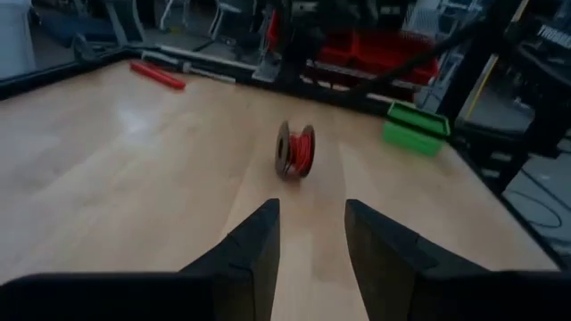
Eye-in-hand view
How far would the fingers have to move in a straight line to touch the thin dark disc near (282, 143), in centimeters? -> approximately 25.4 centimeters
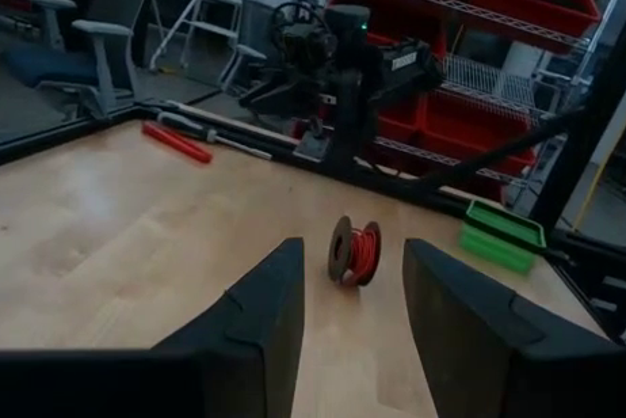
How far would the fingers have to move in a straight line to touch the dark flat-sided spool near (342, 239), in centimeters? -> approximately 35.1 centimeters
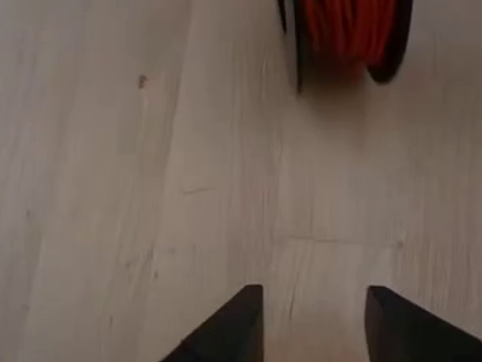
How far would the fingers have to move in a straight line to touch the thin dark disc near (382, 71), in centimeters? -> approximately 9.4 centimeters
